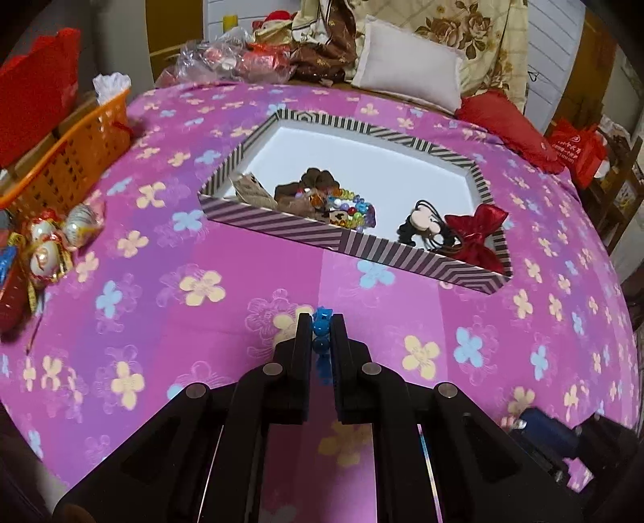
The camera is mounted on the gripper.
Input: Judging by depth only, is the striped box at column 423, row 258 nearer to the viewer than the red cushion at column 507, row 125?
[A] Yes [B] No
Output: A
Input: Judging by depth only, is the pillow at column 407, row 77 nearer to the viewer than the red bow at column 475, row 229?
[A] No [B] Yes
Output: A
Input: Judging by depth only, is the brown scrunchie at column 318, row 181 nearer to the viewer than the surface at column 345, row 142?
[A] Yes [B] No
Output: A
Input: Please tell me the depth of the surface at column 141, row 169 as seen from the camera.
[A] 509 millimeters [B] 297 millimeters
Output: B
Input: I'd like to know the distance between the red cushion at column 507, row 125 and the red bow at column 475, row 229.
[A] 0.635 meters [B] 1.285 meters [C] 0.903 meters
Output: A
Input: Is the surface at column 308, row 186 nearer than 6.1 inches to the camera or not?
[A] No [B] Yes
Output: A
